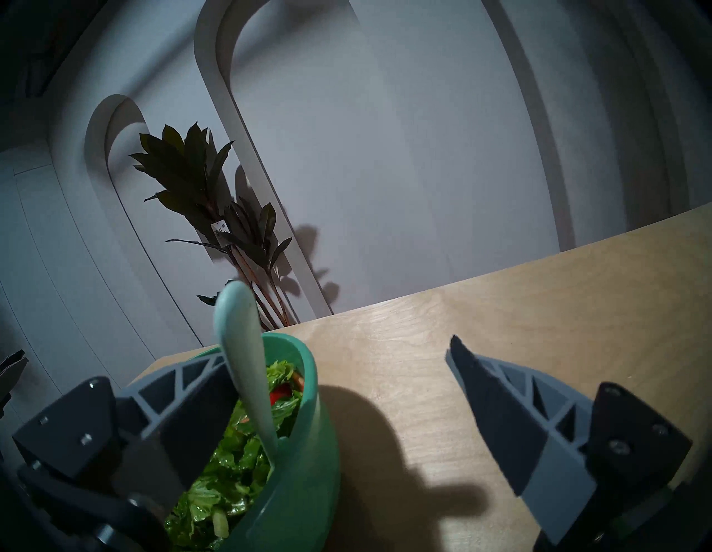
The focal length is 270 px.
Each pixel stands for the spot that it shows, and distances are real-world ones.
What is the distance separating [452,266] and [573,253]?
1.038 meters

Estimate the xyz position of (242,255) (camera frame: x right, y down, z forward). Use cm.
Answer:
(-59.5, -11.1, 143.4)

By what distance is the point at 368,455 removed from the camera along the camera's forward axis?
17.7cm

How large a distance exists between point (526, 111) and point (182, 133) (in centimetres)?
167.0

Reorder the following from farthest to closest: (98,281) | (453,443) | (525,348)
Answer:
(98,281), (525,348), (453,443)

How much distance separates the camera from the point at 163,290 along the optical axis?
2047 millimetres

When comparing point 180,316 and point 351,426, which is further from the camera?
point 180,316

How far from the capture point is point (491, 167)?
108.1cm

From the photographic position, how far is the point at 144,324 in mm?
2041

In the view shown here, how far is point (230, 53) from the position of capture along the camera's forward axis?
128.5cm

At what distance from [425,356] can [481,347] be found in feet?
0.166

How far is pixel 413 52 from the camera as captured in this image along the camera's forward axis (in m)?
0.977

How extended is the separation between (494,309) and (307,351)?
7.58 inches

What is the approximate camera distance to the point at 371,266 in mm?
1591

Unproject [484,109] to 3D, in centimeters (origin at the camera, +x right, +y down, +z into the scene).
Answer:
(53.3, -67.6, 100.2)

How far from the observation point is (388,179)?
137.5 cm

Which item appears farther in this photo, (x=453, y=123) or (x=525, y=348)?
(x=453, y=123)

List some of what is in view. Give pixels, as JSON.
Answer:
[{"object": "spoon", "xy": [240, 346]}]
